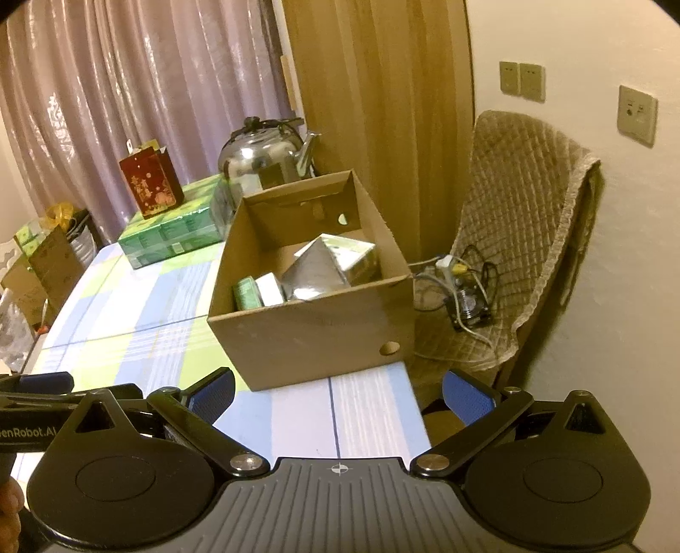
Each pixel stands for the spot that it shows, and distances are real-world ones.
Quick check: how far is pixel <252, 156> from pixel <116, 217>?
1.389 meters.

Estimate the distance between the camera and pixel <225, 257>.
0.395 meters.

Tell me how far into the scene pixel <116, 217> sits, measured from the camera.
1.491 meters.

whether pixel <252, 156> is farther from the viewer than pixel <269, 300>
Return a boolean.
True

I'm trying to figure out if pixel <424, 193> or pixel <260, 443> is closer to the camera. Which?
Pixel <260, 443>.

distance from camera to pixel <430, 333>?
0.819 meters.

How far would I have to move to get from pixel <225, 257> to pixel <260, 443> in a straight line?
0.234 meters.

